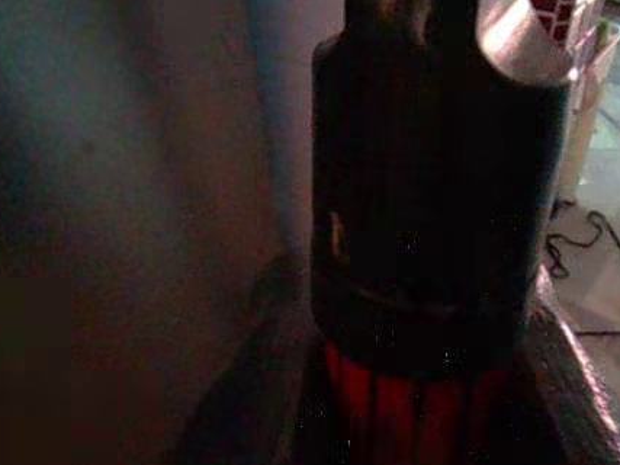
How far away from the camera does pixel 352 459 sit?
0.073m

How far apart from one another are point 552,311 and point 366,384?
0.025 meters

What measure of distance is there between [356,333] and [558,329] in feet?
0.081

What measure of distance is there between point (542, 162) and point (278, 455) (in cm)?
3.8

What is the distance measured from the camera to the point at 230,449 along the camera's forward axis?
0.058 metres

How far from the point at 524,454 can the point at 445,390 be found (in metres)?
0.011

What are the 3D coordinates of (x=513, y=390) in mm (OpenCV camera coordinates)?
(23, 18, 65)

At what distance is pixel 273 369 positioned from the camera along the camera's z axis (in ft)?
0.211

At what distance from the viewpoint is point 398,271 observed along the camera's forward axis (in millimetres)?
57

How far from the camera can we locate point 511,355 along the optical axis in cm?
6.4

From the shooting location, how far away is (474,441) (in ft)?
0.224

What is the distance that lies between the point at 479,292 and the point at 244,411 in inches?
1.06

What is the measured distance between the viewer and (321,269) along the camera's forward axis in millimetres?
65

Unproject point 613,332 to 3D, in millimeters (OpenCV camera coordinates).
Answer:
(540, 177, 1005)

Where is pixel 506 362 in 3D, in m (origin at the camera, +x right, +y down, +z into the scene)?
(0.022, 0.014, 0.064)

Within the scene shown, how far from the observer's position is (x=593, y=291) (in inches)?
42.92

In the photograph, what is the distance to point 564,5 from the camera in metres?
0.543
